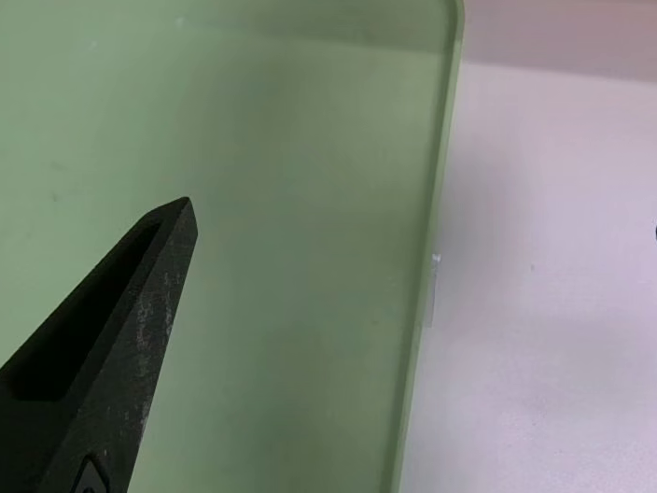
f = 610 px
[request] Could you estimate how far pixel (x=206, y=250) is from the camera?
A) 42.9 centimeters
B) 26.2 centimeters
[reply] B) 26.2 centimeters
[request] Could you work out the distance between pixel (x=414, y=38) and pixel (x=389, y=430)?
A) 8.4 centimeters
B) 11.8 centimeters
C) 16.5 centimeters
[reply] C) 16.5 centimeters
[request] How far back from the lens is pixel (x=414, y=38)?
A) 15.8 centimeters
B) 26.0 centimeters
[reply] B) 26.0 centimeters
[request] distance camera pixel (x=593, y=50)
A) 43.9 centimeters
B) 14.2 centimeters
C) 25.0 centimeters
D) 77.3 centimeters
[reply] C) 25.0 centimeters
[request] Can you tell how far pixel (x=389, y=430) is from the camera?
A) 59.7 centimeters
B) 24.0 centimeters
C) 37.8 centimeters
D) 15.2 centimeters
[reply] B) 24.0 centimeters
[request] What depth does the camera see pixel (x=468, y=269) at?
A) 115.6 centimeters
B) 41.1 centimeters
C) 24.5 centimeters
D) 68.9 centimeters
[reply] C) 24.5 centimeters
